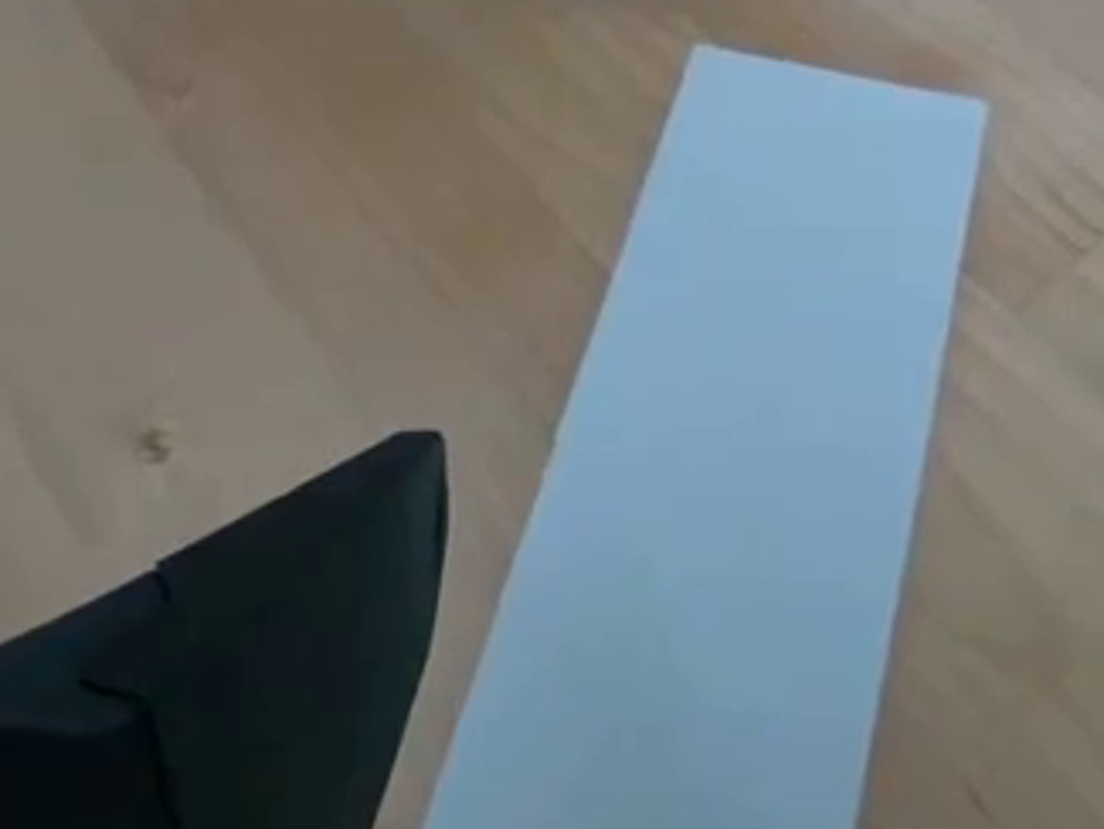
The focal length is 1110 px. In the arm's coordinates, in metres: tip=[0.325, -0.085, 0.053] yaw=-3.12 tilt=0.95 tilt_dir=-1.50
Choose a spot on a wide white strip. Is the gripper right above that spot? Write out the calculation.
Wide white strip: pixel (664, 732)
Going straight down, the gripper lands at: (786, 639)
Offset right in the picture ≈ -0.017 m
Offset up in the picture ≈ -0.012 m
Picture right, in the arm's axes = (cos(yaw), sin(yaw)) = (cos(-3.12), sin(-3.12)) = (-1.000, -0.022)
Picture up, in the arm's axes = (-sin(yaw), cos(yaw)) = (0.022, -1.000)
Move = offset right * picture right + offset up * picture up = -0.017 * (-1.000, -0.022) + (-0.012) * (0.022, -1.000) = (0.017, 0.012) m
Goal = tip + move = (0.325, -0.085) + (0.017, 0.012) = (0.342, -0.073) m
Length of the move = sqrt(0.017^2 + 0.012^2) = 0.021 m
Lined up (within 0.02 m)? 0.021 >= 0.02, so no
